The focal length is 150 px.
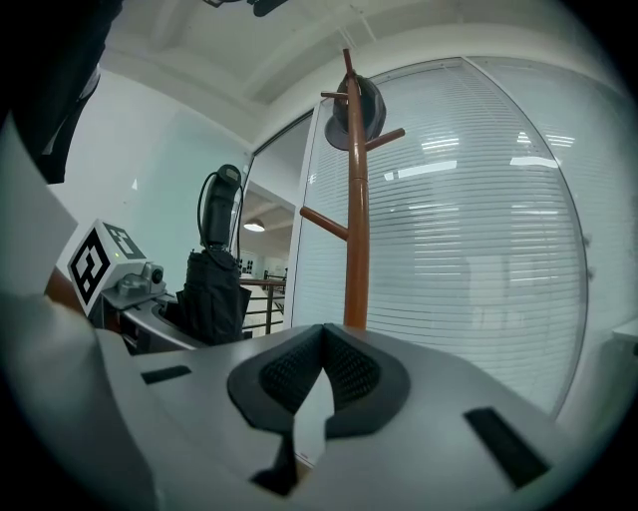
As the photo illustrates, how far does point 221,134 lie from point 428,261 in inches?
74.22

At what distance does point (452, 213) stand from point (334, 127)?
1.287 feet

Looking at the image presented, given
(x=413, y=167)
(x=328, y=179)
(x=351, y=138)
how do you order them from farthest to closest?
(x=328, y=179) > (x=413, y=167) > (x=351, y=138)

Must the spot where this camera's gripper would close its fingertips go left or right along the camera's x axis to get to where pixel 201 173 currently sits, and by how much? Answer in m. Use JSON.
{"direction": "left", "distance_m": 1.016}

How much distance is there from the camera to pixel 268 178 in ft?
5.744

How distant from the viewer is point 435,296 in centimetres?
34.2

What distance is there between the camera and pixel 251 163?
55.21 inches

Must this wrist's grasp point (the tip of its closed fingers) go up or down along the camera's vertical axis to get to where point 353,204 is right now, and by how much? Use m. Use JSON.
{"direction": "up", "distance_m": 0.124}

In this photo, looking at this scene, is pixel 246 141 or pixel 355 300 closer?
pixel 355 300

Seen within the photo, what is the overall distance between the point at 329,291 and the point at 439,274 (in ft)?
1.165

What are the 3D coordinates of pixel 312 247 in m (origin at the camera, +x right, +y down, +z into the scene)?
(-0.033, -0.023, 0.617)

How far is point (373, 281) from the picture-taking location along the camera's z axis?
1.491ft

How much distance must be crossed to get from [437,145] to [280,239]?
4.161m

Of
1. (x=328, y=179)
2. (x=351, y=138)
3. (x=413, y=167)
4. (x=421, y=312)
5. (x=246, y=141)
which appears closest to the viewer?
(x=351, y=138)

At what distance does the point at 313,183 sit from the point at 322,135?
1.152 ft

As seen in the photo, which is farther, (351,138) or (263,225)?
(263,225)

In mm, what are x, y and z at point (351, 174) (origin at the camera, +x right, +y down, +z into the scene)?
(49, -125, 222)

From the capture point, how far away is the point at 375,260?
462mm

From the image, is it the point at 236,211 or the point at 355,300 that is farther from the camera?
the point at 236,211

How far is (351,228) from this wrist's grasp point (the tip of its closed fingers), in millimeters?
141

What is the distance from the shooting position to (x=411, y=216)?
1.368 ft

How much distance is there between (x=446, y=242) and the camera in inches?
13.69

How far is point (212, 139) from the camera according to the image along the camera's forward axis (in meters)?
1.032

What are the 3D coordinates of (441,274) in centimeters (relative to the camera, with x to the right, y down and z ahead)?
(32.8, 6.1, 34.3)

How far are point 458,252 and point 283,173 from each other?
2.172 meters

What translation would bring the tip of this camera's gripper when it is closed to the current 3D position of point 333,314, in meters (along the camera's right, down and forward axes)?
(0.053, 0.166, 0.401)

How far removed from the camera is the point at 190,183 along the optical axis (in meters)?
0.946
